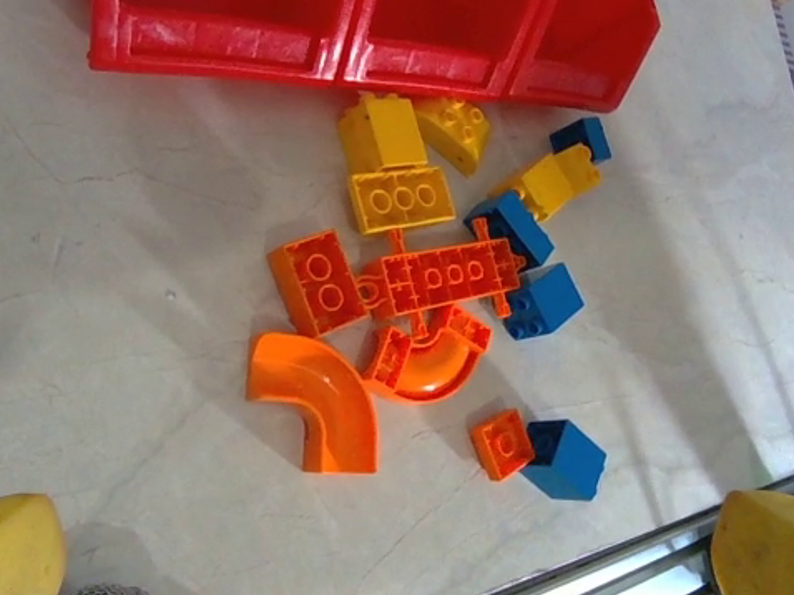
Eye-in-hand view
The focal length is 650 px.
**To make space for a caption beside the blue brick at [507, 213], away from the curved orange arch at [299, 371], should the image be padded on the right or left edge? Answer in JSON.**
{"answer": "right"}

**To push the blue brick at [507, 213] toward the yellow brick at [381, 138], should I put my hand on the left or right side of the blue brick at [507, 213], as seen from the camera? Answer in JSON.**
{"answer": "right"}

